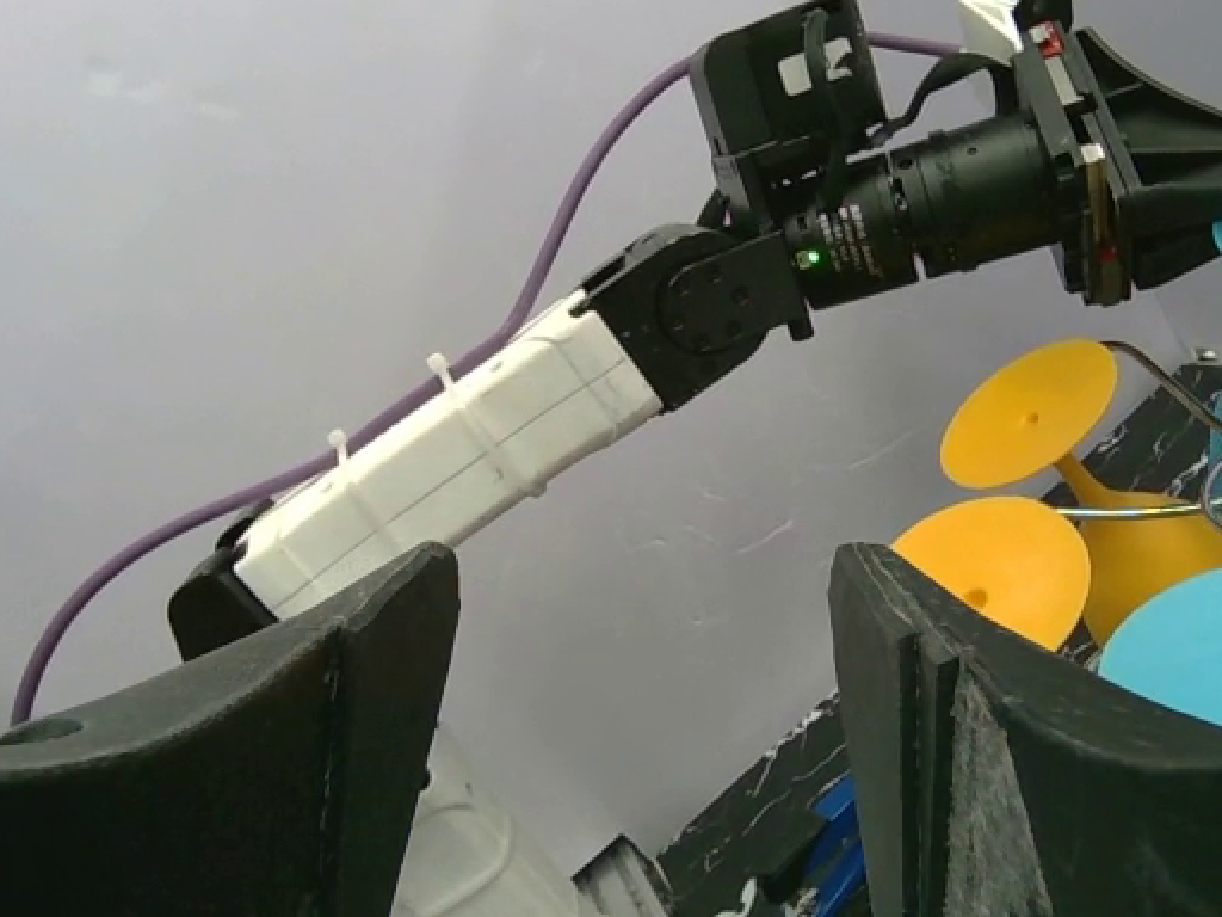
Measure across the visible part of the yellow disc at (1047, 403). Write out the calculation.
Actual span ≈ 7.3 cm
Edges: (944, 465), (1116, 362)
Apparent span = √((1116 − 944)² + (465 − 362)²) = 200 px
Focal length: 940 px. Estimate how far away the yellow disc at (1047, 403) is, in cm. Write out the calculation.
Depth = focal length × actual span / apparent span = 940 × 7.3 / 200 = 34.3 cm
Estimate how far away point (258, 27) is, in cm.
64.7
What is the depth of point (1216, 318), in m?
0.907
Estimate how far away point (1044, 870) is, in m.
0.066
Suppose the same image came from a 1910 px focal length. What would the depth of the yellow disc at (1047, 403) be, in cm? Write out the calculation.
Depth = focal length × actual span / apparent span = 1910 × 7.3 / 200 = 69.7 cm
